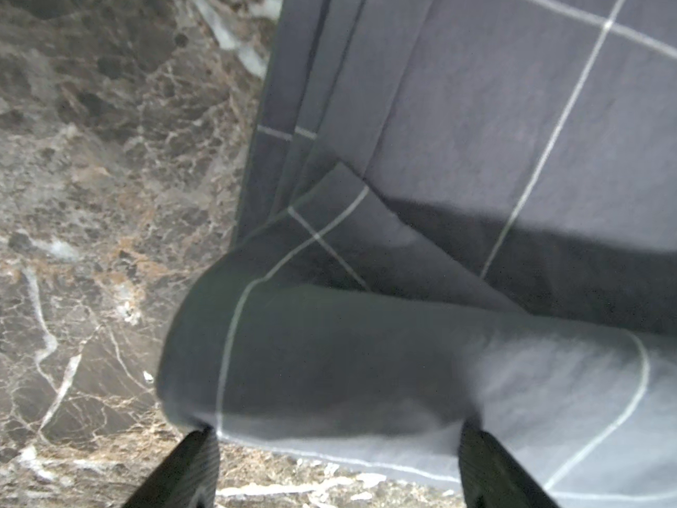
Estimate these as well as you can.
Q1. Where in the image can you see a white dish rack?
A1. no white dish rack in this image

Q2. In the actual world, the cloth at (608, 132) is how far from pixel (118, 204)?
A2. 14.1 cm

